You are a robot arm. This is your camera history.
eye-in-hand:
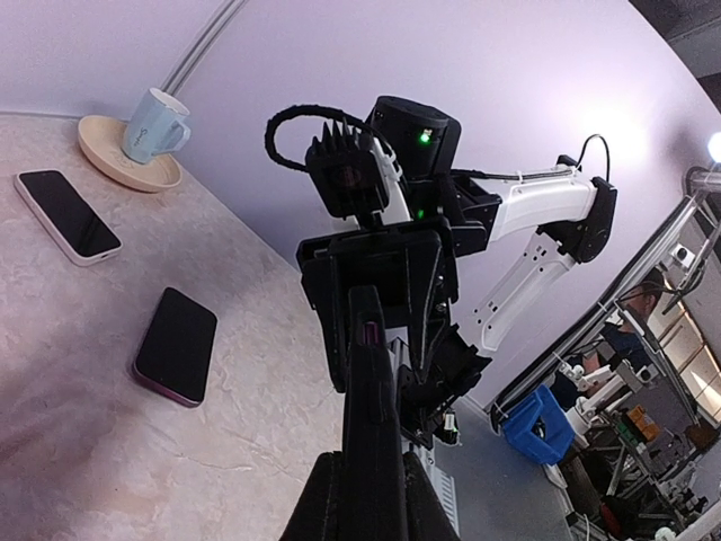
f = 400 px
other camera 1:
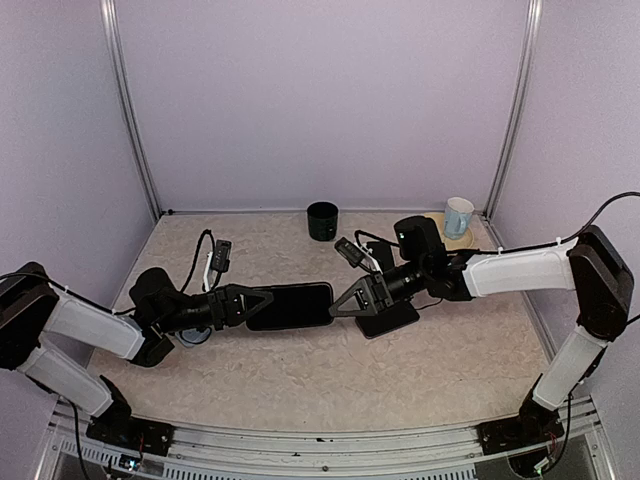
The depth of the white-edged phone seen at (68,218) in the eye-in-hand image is 34.3 cm.
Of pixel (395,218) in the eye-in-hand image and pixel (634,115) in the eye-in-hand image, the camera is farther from pixel (634,115) in the eye-in-hand image.
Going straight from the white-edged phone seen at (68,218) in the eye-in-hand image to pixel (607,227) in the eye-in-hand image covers 67.1 cm.
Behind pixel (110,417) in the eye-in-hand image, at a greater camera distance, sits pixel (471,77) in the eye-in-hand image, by 44.4 cm.
